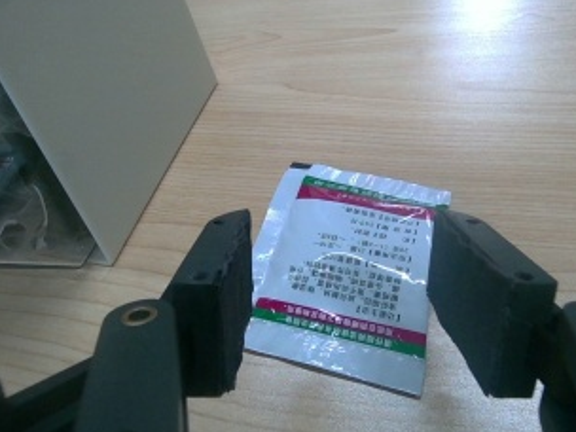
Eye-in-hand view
Question: Along the viewing direction, how far away is the white foil sachet seen at (351, 266)? Use meters. Roughly is fine.
Answer: Approx. 0.15 m.

Question: I need to know which is nearer the camera, the point at (376, 110) or the point at (569, 277).
Answer: The point at (569, 277).

Question: Along the viewing direction, how far away is the point at (277, 163)? Use meters. Roughly is fine.
Answer: Approx. 0.20 m.

